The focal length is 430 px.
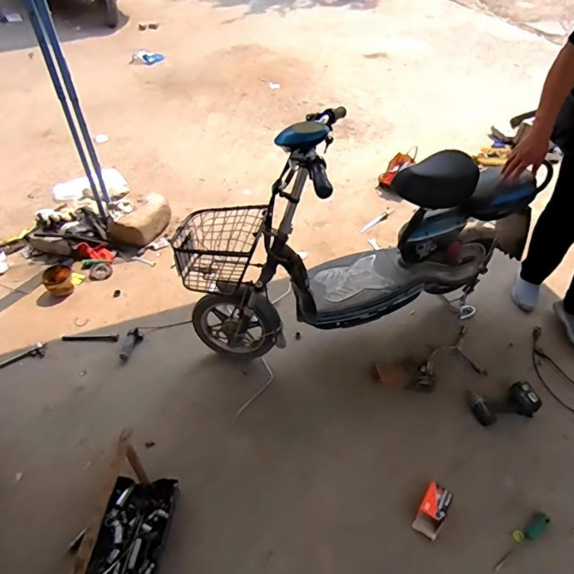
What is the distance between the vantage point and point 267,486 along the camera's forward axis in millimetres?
1360

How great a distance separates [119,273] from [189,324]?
44.6 centimetres

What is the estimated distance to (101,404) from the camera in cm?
151.2

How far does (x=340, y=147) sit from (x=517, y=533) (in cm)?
208.4

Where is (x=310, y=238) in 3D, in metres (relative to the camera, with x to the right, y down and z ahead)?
(0.116, -0.234, 2.091)

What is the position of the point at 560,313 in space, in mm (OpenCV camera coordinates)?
(1080, 106, 1698)

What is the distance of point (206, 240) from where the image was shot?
54.50 inches

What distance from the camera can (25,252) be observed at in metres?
1.99

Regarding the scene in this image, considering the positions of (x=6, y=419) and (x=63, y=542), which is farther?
(x=6, y=419)

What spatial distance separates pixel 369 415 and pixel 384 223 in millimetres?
1053

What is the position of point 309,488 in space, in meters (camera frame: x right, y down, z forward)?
(0.071, 0.637, 1.354)

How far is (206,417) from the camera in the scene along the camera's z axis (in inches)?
59.38

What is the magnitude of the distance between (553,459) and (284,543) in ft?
2.92

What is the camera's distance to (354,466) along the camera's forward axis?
55.39 inches

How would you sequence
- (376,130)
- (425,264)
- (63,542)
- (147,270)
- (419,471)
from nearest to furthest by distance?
(63,542), (419,471), (425,264), (147,270), (376,130)

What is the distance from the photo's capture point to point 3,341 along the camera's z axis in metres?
1.64

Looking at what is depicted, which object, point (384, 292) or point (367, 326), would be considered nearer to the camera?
point (384, 292)

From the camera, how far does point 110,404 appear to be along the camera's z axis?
4.974ft

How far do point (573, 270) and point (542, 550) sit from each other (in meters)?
1.00

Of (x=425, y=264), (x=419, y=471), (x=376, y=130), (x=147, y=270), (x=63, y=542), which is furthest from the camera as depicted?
(x=376, y=130)

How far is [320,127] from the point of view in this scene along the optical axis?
1.10m

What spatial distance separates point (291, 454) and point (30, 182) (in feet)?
7.01

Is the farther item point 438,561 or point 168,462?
point 168,462
